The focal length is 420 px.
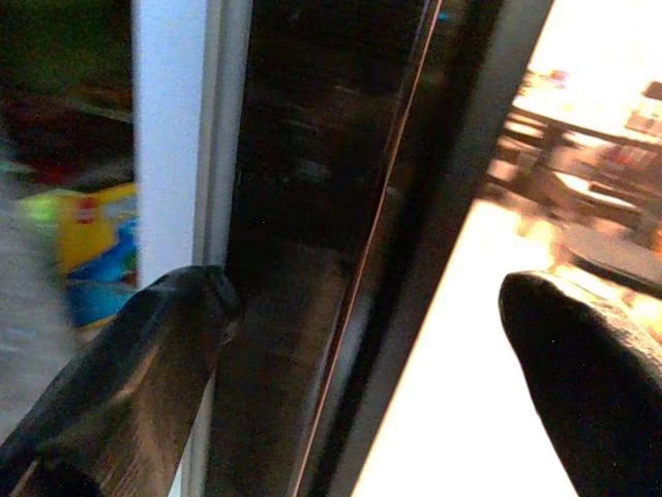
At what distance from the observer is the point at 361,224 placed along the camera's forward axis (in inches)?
3.48

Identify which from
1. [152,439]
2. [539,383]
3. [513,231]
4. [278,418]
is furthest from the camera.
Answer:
[513,231]

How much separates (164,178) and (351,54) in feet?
0.149

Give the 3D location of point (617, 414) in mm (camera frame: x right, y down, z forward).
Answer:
(44, 26, 64)

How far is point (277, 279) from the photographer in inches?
3.81

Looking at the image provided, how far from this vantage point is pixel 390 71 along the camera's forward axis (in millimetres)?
77

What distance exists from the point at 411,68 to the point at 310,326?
0.204 ft

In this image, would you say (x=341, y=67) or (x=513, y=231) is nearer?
(x=341, y=67)

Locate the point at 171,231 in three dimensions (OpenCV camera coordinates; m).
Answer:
(-0.036, -0.003, 0.093)

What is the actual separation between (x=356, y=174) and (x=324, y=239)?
1.6 centimetres

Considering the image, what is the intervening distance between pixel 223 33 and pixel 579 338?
0.081 m

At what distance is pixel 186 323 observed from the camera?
73 mm

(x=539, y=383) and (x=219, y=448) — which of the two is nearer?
(x=539, y=383)

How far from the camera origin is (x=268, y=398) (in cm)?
11.5

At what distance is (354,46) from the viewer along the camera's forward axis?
0.248 ft

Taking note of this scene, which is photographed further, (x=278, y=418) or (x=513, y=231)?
(x=513, y=231)

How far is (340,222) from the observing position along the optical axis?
88mm

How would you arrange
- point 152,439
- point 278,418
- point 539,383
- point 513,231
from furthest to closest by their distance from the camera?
point 513,231 > point 278,418 > point 539,383 > point 152,439

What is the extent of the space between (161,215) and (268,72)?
0.126 ft

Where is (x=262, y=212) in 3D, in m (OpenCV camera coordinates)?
(-0.015, -0.007, 0.089)

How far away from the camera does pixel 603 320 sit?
6.8 centimetres

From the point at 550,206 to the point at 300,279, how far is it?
0.118 meters

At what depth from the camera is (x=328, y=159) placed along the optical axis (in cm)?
8.2
